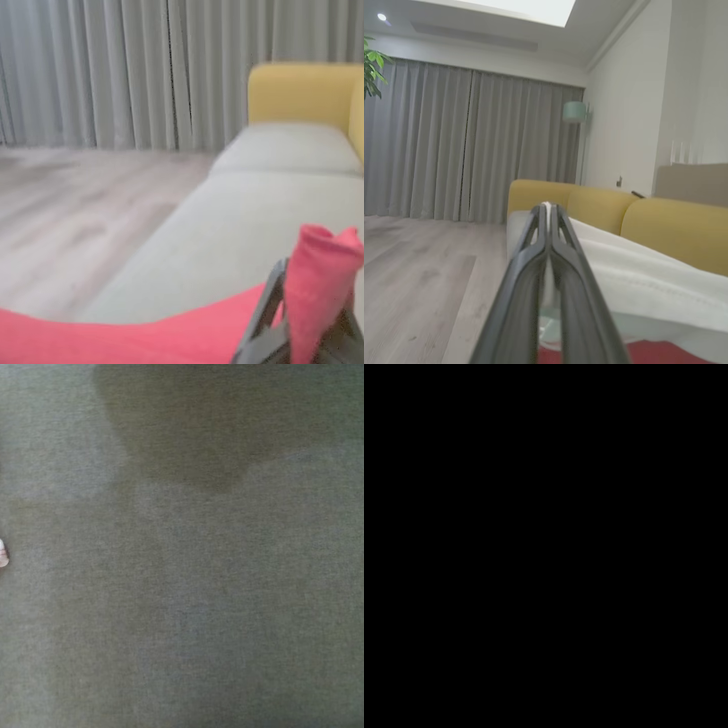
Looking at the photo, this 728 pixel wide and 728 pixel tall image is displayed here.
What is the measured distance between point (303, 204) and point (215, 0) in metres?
2.643

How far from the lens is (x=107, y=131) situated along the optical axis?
3.721 metres

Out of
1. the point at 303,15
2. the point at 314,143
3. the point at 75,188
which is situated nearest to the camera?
the point at 314,143

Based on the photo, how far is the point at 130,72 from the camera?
3560mm

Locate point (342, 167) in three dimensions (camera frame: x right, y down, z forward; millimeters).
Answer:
(532, -54, 1438)

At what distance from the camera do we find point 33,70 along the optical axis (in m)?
3.734

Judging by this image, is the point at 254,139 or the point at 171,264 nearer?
the point at 171,264

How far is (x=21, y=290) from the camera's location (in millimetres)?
1474

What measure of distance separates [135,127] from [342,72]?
1760mm

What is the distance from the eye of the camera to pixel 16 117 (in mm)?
3857

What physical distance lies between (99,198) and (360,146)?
1314 millimetres

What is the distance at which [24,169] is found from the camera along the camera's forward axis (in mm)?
3082

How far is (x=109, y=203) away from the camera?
2313 mm

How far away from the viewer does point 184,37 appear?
11.158 ft

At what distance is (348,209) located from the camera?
0.965 meters

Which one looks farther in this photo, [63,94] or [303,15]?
[63,94]

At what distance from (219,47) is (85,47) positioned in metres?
0.974

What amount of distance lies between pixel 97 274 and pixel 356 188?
2.917 ft

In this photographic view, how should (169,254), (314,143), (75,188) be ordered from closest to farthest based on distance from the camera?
1. (169,254)
2. (314,143)
3. (75,188)

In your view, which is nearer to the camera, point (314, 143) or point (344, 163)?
point (344, 163)

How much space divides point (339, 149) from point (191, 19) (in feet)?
6.538

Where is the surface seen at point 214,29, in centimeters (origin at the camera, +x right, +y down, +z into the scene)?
(24.6, -108.4, 333.3)

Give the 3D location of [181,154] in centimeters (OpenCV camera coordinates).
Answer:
(0.6, -19.7, 340.1)
